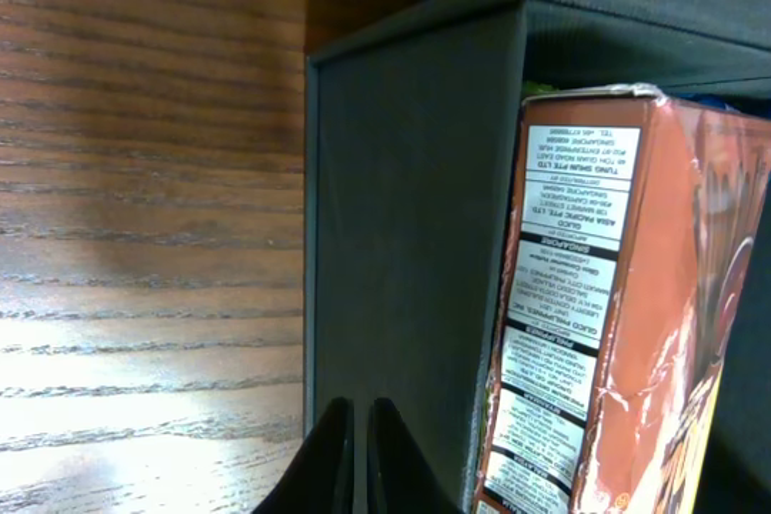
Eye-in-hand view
Q: How far away is the brown box at 611,286 from the hand's fingertips? [millimeters] Roughly is fine. Tell me briefly.
A: roughly 55 mm
